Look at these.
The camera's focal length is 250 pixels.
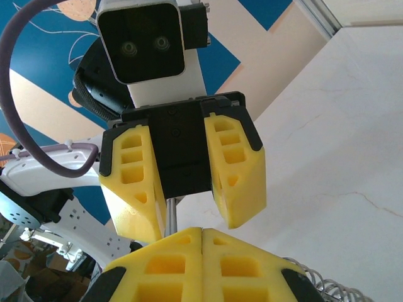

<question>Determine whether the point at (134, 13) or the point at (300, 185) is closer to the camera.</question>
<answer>the point at (134, 13)</answer>
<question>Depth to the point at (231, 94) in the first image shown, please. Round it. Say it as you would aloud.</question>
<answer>seventeen centimetres</answer>
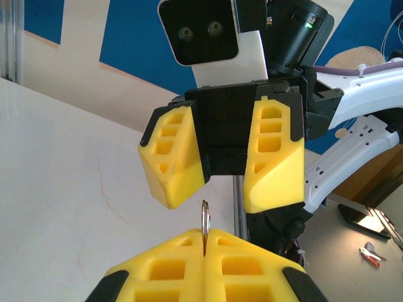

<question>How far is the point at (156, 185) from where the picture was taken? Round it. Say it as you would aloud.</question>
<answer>twelve centimetres</answer>
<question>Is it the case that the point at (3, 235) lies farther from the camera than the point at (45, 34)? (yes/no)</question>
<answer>no</answer>
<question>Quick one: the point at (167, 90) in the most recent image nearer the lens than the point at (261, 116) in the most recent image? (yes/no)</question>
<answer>no</answer>
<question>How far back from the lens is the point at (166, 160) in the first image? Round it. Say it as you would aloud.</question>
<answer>seventeen centimetres</answer>
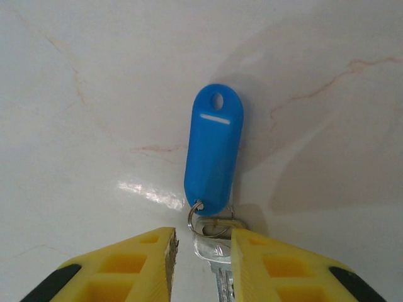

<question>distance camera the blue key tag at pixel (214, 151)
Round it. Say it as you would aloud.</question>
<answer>nine centimetres</answer>
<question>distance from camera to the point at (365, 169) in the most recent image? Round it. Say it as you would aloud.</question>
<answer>eight centimetres</answer>
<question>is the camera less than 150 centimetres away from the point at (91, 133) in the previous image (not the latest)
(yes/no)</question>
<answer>yes</answer>
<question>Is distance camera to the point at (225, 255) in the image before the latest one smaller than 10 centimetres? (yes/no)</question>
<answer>yes</answer>
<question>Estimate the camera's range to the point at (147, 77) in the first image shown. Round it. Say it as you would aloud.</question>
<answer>fifteen centimetres</answer>
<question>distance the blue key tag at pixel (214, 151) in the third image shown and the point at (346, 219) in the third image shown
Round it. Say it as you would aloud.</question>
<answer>five centimetres</answer>
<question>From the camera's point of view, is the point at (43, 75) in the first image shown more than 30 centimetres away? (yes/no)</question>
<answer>yes</answer>
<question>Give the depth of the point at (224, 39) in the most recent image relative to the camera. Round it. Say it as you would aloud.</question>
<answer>nine centimetres</answer>
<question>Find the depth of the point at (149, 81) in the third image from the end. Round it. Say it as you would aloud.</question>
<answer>sixteen centimetres</answer>
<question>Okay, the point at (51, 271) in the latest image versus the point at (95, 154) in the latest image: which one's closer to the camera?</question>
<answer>the point at (95, 154) in the latest image</answer>
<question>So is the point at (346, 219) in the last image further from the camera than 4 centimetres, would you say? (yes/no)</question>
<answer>yes</answer>
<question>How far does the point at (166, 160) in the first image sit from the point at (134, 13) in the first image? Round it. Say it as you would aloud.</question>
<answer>nine centimetres</answer>
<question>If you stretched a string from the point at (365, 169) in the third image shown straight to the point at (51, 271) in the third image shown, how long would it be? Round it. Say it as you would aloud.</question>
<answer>seventeen centimetres</answer>
